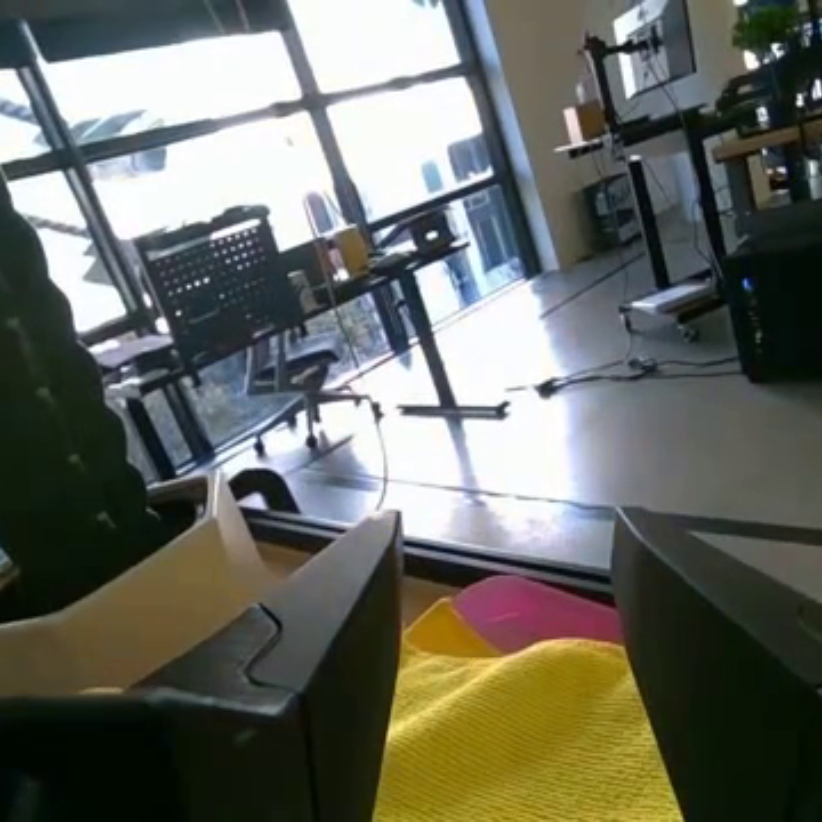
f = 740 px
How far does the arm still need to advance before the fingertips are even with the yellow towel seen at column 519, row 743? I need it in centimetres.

8.1

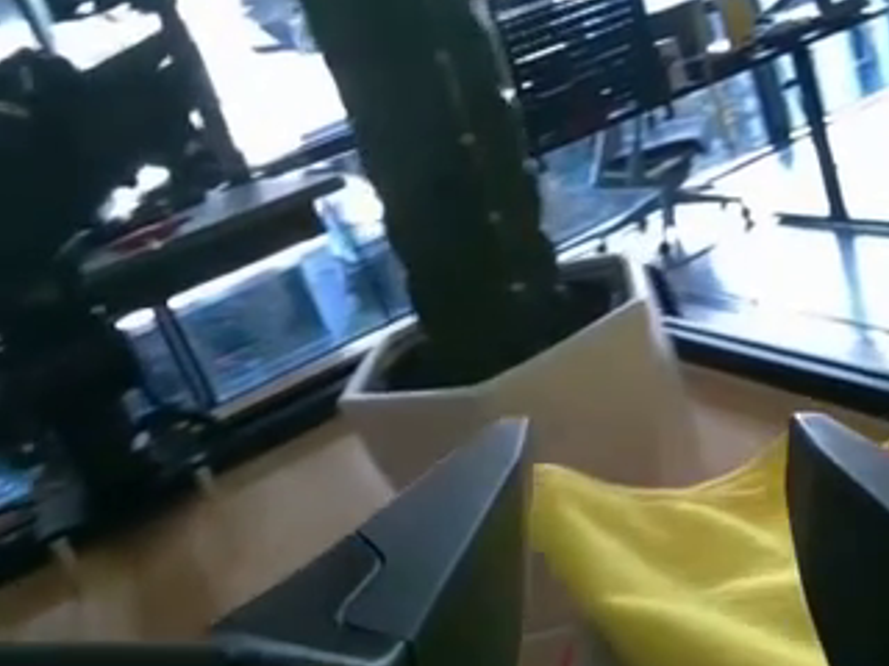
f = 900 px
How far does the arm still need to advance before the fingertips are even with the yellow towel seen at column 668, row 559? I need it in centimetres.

10.5

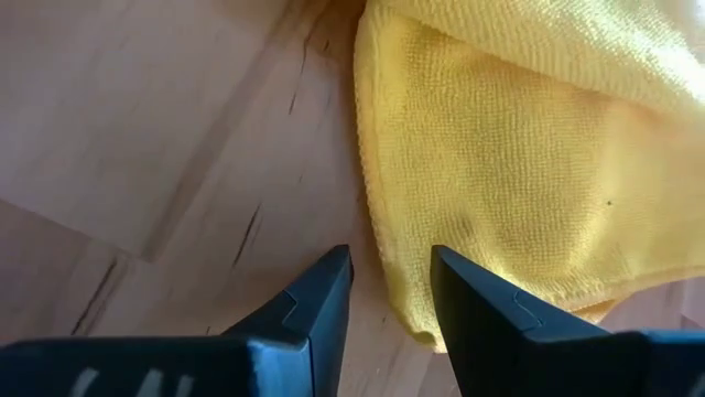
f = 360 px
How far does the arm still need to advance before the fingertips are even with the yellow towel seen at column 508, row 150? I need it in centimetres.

2.7

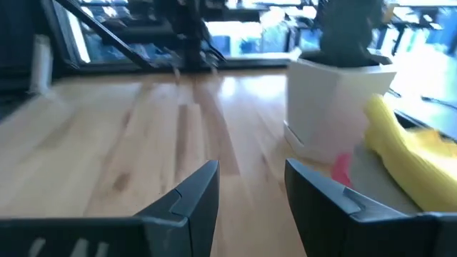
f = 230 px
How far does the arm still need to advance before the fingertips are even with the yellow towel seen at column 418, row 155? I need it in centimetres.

3.8

